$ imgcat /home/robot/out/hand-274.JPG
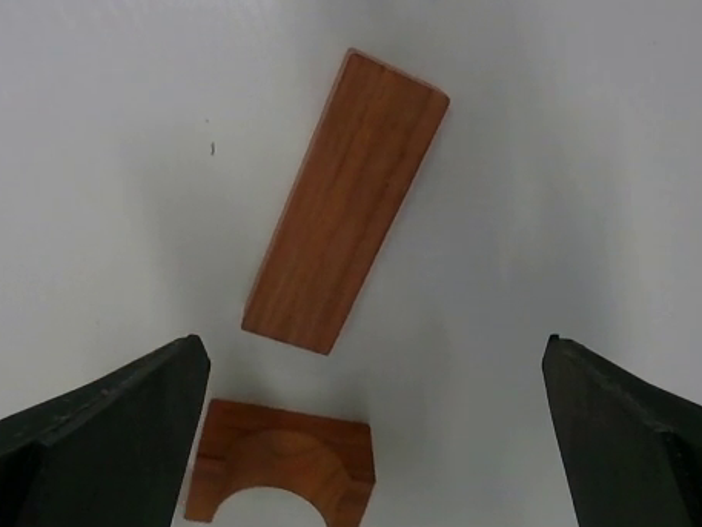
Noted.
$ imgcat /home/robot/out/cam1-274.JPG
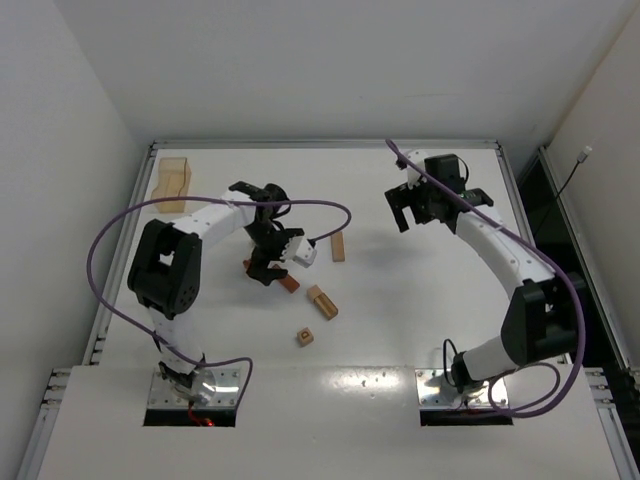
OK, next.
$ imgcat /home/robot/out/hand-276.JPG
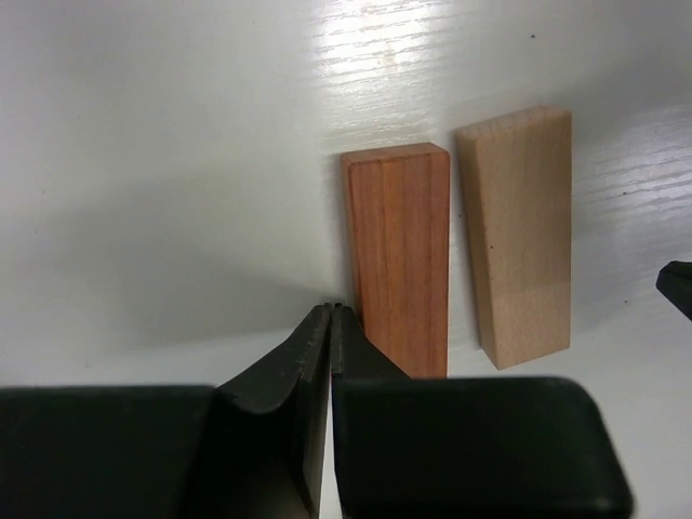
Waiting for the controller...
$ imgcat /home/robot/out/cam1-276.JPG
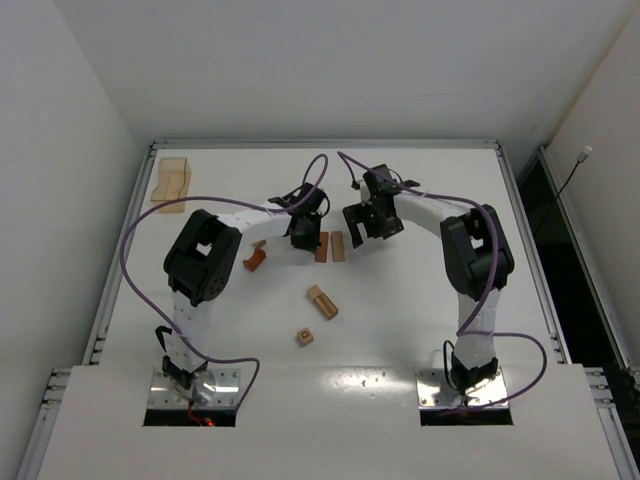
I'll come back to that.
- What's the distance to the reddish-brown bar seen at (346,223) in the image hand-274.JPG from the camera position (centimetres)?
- That's 17.7 centimeters.
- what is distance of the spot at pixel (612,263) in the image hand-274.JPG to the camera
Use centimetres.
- Around 20.0 centimeters.
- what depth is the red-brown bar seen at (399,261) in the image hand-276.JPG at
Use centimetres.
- Roughly 13.1 centimeters from the viewpoint.
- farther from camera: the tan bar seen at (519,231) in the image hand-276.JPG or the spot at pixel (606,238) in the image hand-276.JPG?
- The spot at pixel (606,238) in the image hand-276.JPG is the more distant one.
